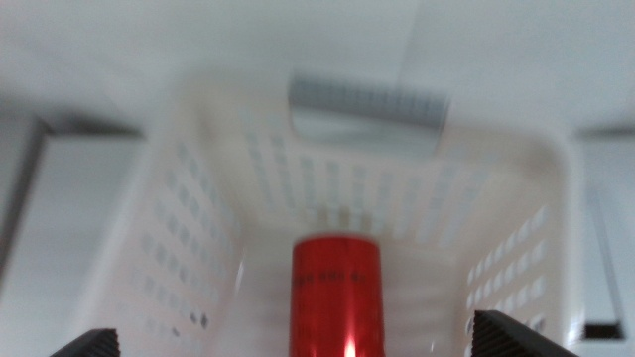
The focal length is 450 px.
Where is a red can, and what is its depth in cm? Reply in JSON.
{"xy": [335, 283], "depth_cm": 28.1}
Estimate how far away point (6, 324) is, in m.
0.334
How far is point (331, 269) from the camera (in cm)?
28.5
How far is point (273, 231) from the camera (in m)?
0.338
